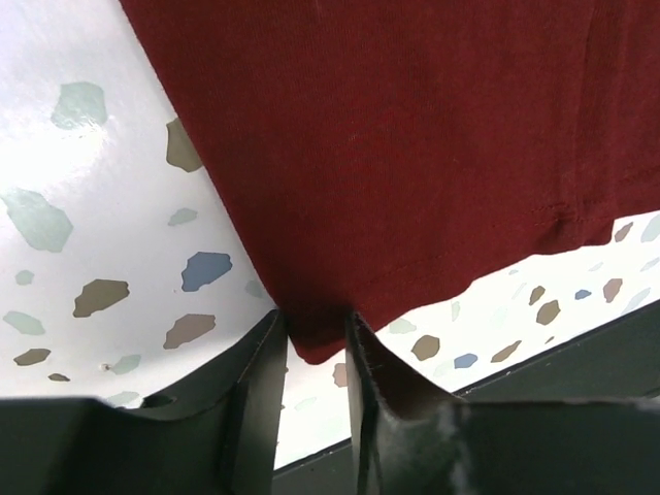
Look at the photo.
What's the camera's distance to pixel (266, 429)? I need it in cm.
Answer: 10.0 cm
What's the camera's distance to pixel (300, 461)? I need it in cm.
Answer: 21.6 cm
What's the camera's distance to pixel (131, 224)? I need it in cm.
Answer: 11.3 cm
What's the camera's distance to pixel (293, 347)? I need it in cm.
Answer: 16.4 cm
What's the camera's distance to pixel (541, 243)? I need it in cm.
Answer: 16.9 cm
